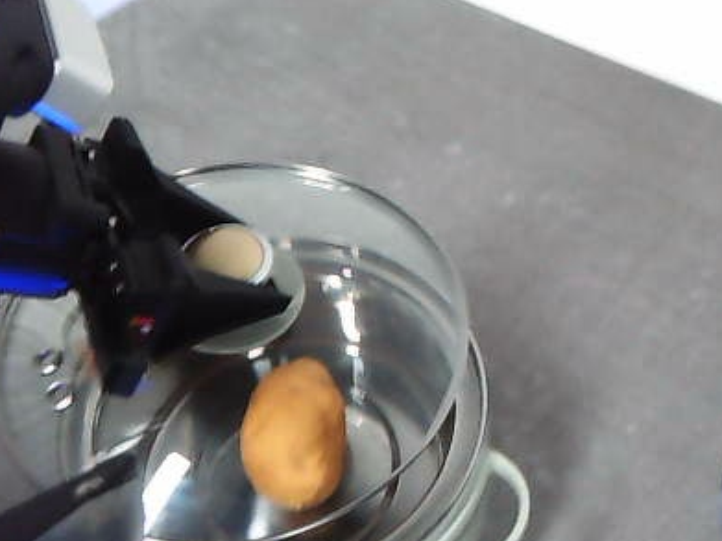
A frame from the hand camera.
Relative to the end effector, the potato @ (x=294, y=431) falls on the left.
Moving straight along its axis, the tool tip reaches the level of the potato @ (x=294, y=431) after 0.311m.
